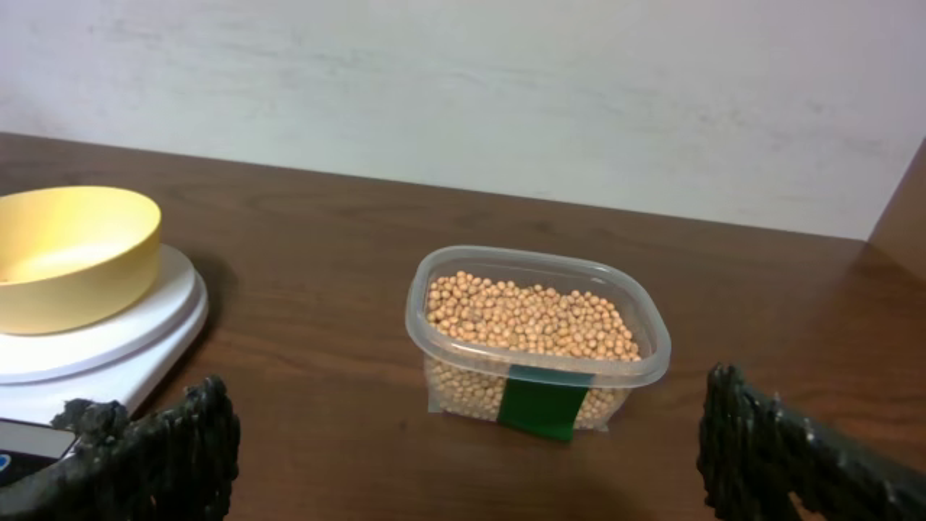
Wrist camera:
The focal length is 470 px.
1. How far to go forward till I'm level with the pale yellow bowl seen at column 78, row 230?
approximately 0.228 meters
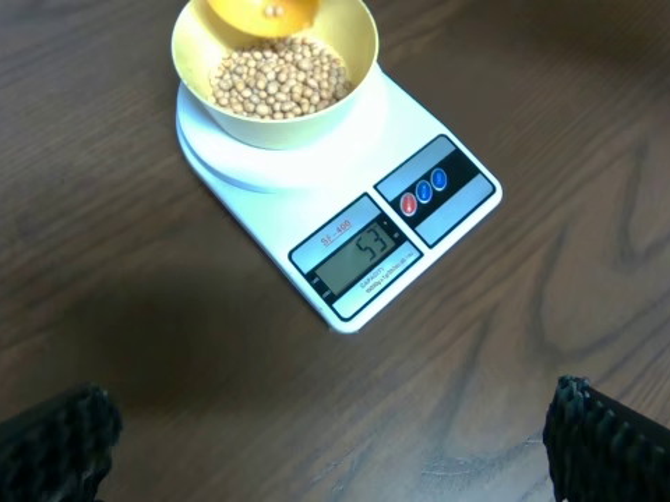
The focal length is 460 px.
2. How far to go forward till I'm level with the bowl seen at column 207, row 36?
approximately 0.238 meters
